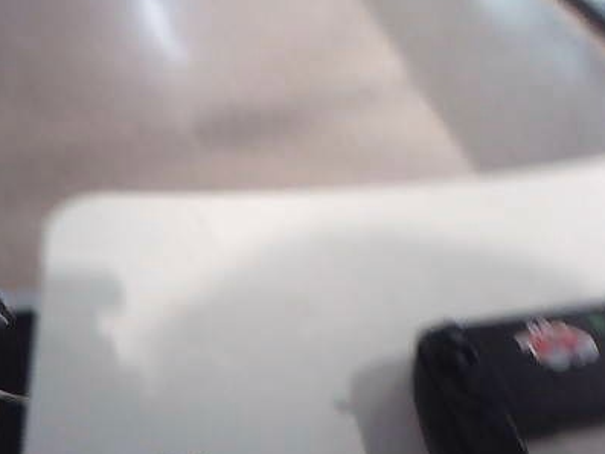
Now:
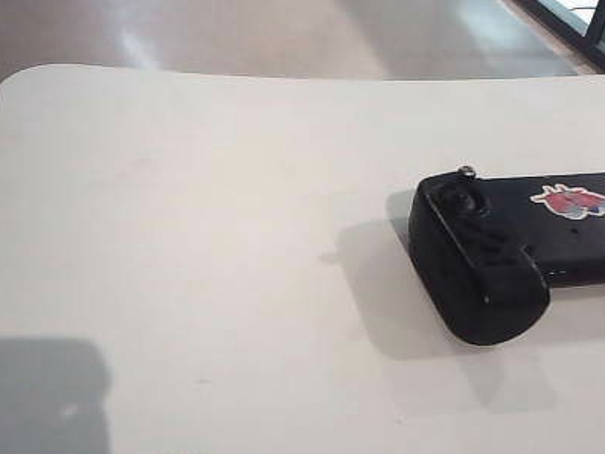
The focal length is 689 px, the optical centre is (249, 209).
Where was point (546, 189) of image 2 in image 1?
[531, 328]
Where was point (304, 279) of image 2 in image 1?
[322, 432]
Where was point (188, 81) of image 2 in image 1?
[212, 208]
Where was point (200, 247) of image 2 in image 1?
[232, 404]
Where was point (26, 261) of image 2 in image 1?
[89, 431]
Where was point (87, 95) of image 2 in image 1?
[125, 234]
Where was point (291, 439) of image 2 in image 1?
out of view
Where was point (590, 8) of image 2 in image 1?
out of view
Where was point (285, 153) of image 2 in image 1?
[302, 287]
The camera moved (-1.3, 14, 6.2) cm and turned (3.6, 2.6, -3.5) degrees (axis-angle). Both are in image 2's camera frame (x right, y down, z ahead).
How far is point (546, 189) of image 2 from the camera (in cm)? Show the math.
Same point in image 1: (531, 328)
Lens distortion: small
Corrected for the turn = (531, 328) rotated by (-3.6, -2.6, 3.5) degrees = (490, 387)
Parallax in y = 387 - 189 = 198 px
Pixels from centre = 387 - 209 = 178 px
Depth = (focal length · move down - pixels from centre · move ahead) / parallax = (689 · 14 - 178 · 6.2) / 198 = (9646 - 1103.6) / 198 = 8542.4 / 198 = 43.1 cm
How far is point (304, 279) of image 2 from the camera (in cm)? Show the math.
Same point in image 1: (322, 432)
Lens distortion: small
Corrected for the turn = (322, 432) rotated by (-3.6, -2.6, 3.5) degrees = (276, 483)
Parallax in y = 483 - 279 = 204 px
Pixels from centre = 483 - 209 = 274 px
Depth = (focal length · move down - pixels from centre · move ahead) / parallax = (689 · 14 - 274 · 6.2) / 204 = (9646 - 1698.8) / 204 = 7947.2 / 204 = 39.0 cm
